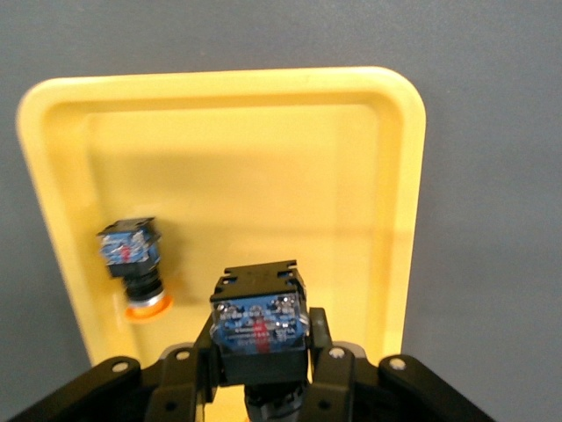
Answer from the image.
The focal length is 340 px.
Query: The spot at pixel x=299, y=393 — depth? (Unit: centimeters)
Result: 13.3 cm or so.
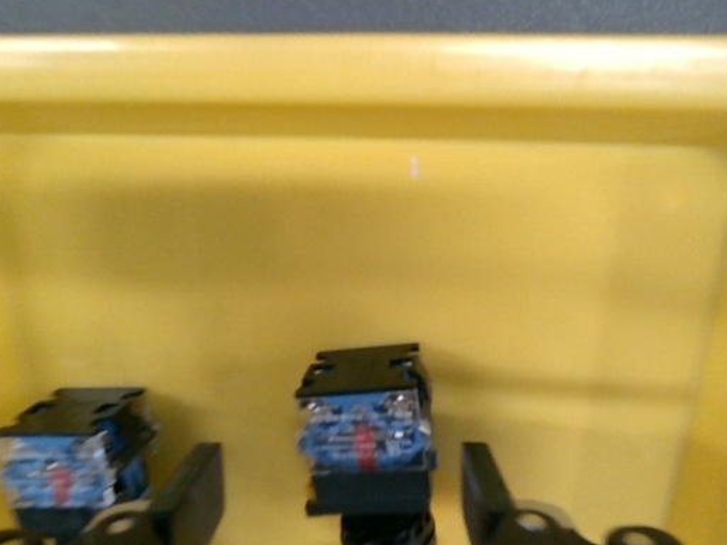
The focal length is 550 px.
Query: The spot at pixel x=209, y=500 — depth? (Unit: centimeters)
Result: 14.4 cm or so.
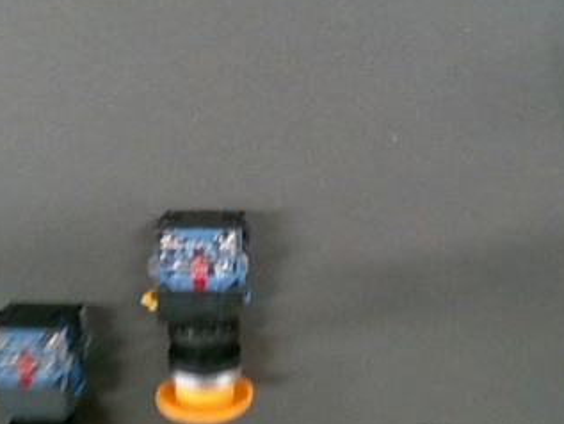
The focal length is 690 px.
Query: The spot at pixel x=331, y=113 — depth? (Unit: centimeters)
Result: 26.6 cm or so.
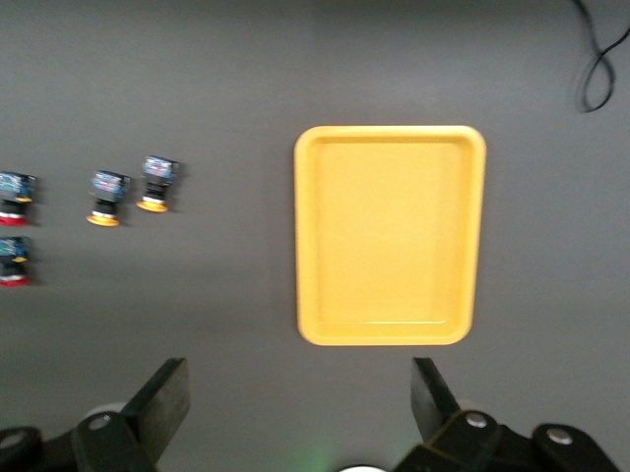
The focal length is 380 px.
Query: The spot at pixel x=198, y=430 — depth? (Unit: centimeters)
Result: 67.6 cm or so.
